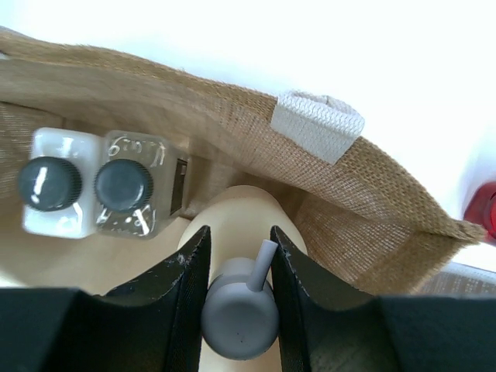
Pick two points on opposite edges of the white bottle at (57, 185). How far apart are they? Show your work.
Real size ≈ 7.4 cm
Endpoints: (54, 236), (62, 129)
Size in the image = √((62 − 54)² + (236 − 129)²) = 107 px
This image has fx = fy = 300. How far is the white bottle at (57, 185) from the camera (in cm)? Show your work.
Distance = focal length × real size / size in the image = 300 × 7.4 / 107 = 20.7 cm
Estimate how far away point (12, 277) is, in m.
0.206
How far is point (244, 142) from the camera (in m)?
0.203
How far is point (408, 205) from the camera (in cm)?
14.1
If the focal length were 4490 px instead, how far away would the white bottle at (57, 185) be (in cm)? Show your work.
Distance = focal length × real size / size in the image = 4490 × 7.4 / 107 = 310.5 cm
